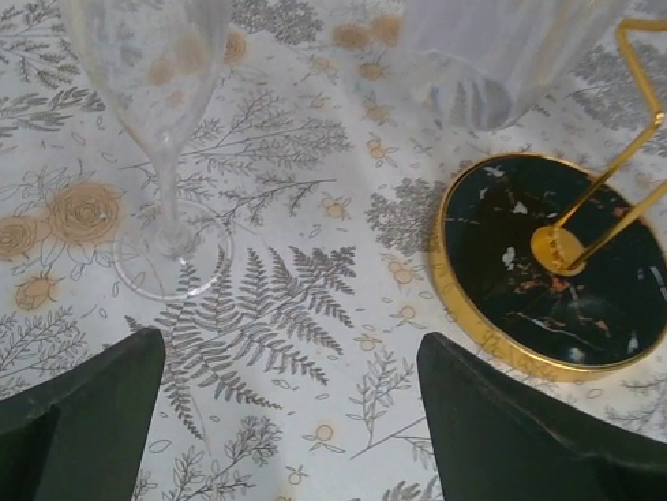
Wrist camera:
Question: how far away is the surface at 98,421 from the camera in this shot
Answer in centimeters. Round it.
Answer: 10

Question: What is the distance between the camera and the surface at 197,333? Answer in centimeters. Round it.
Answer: 28

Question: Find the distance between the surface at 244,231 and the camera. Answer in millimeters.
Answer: 322

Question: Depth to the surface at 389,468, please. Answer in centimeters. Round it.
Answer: 27

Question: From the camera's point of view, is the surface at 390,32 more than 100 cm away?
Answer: no

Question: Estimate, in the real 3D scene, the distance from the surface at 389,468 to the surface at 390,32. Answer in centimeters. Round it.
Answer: 34

